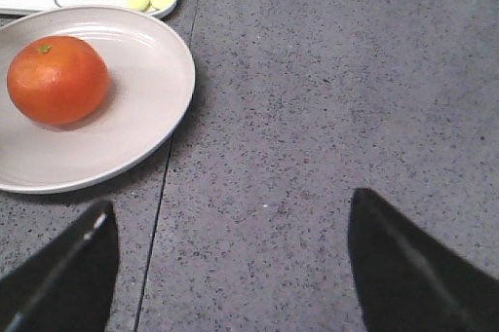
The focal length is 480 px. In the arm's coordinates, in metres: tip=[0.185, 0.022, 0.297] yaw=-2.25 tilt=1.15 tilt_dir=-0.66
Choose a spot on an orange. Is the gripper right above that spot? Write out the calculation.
Orange: at (57, 79)
Where the gripper would land: below the image
Gap right in the image: about -0.136 m
Gap up in the image: about 0.199 m
Image right, in the arm's axes = (cos(yaw), sin(yaw)) = (cos(-2.25), sin(-2.25)) = (-0.628, -0.778)
Image up, in the arm's axes = (-sin(yaw), cos(yaw)) = (0.778, -0.628)
Move = gap right * image right + gap up * image up = -0.136 * (-0.628, -0.778) + 0.199 * (0.778, -0.628) = (0.240, -0.019) m
Goal = tip + move = (0.185, 0.022) + (0.240, -0.019) = (0.425, 0.003) m
Distance to move = sqrt(0.240^2 + (-0.019)^2) = 0.241 m
Lined up (within 0.02 m)? 0.241 >= 0.02, so no
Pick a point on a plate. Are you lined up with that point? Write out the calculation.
Plate: at (145, 71)
Where the gripper would land: below the image
Gap right in the image: about -0.086 m
Gap up in the image: about 0.253 m
Image right, in the arm's axes = (cos(yaw), sin(yaw)) = (cos(-2.25), sin(-2.25)) = (-0.628, -0.778)
Image up, in the arm's axes = (-sin(yaw), cos(yaw)) = (0.778, -0.628)
Move = gap right * image right + gap up * image up = -0.086 * (-0.628, -0.778) + 0.253 * (0.778, -0.628) = (0.251, -0.092) m
Goal = tip + move = (0.185, 0.022) + (0.251, -0.092) = (0.436, -0.070) m
Distance to move = sqrt(0.251^2 + (-0.092)^2) = 0.267 m
Lined up (within 0.02 m)? 0.267 >= 0.02, so no
